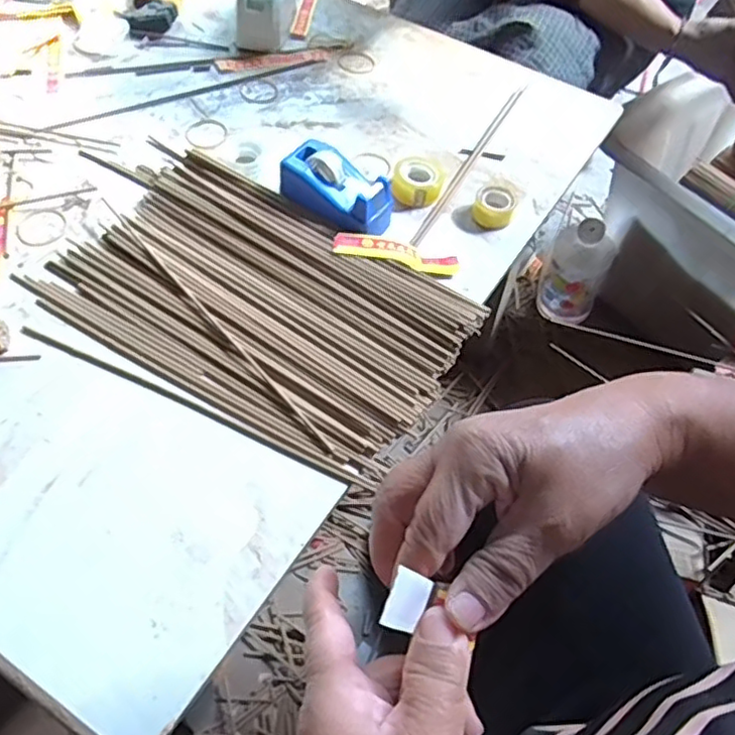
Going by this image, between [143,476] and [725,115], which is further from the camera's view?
[725,115]

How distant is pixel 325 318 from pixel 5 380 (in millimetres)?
248

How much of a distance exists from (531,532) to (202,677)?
0.246 meters

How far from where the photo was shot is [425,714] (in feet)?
0.678

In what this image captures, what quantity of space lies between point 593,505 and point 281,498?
0.255 m

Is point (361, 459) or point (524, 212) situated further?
point (524, 212)

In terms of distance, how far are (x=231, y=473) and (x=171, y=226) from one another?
24.7cm

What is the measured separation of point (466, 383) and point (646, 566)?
58.8 centimetres

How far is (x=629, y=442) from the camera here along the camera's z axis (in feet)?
0.796

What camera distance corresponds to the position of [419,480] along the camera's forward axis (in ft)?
0.842

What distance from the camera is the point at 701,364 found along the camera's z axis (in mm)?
714

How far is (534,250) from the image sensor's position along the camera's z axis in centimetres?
117.1

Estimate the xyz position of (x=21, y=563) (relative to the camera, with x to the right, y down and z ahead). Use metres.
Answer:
(-0.221, 0.125, 0.399)

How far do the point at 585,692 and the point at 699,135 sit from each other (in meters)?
0.927

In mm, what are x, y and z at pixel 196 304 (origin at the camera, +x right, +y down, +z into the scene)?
(-139, -50, 518)

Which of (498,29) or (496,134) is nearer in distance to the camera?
(496,134)

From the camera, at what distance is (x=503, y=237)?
1.975 ft

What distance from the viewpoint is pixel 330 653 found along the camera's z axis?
230 millimetres

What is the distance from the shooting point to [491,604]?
0.757ft

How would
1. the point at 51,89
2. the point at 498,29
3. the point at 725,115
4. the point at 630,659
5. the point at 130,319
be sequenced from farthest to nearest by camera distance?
the point at 725,115 → the point at 498,29 → the point at 51,89 → the point at 130,319 → the point at 630,659

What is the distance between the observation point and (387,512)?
257 millimetres

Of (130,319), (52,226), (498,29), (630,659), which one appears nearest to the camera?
(630,659)

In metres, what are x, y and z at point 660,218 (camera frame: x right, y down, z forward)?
(0.416, -0.210, 0.921)
